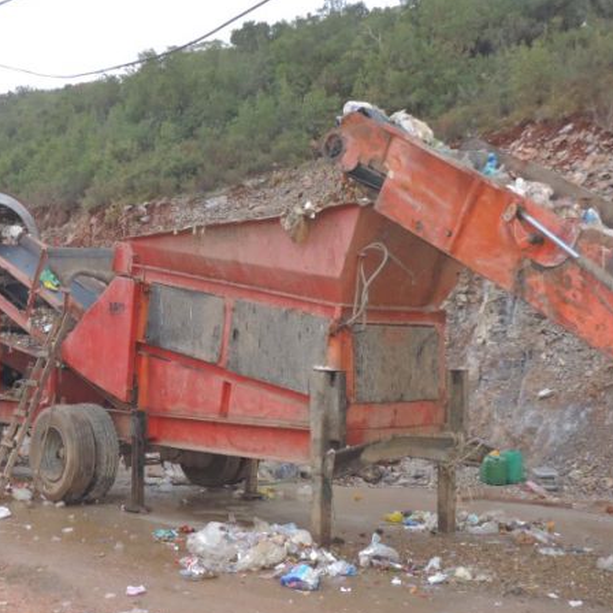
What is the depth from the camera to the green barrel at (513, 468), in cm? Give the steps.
Opposite edges: (511, 448), (517, 484)
Physical size parallel to the image plane: about 34.7 cm
Size in pixels = sqrt((517 - 511)^2 + (484 - 448)^2) = 36 px
Focal length: about 860 px
Depth = focal length * physical size / size in pixels = 860 * 34.7 / 36 = 828.9 cm
